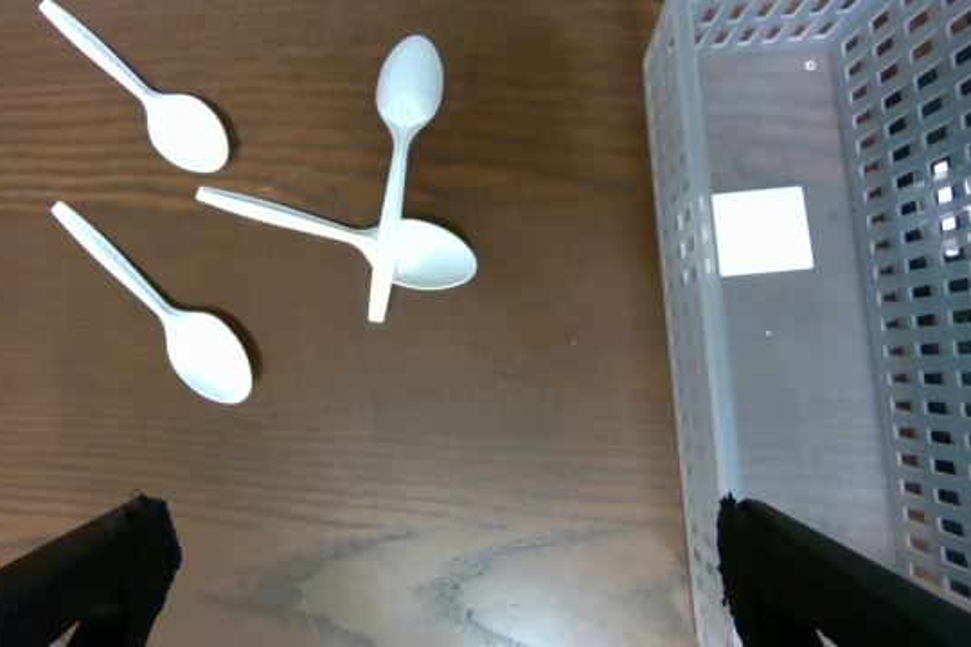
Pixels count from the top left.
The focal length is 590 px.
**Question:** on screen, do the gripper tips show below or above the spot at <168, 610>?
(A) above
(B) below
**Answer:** A

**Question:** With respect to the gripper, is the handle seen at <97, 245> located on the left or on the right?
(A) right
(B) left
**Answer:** B

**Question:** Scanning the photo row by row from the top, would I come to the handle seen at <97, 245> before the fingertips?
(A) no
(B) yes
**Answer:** B

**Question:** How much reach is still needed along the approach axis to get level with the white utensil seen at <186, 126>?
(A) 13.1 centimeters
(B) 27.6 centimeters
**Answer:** B

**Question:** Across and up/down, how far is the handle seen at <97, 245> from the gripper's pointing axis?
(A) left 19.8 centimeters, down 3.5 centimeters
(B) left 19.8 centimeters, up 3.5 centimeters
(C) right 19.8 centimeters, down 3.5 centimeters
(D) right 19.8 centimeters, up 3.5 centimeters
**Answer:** A

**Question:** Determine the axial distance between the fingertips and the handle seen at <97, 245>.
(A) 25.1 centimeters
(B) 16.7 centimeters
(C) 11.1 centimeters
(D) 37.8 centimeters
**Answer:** A

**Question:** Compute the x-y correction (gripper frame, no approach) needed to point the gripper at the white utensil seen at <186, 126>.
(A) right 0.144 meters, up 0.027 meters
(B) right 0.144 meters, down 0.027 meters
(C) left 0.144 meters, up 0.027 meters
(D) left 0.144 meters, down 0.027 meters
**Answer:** C

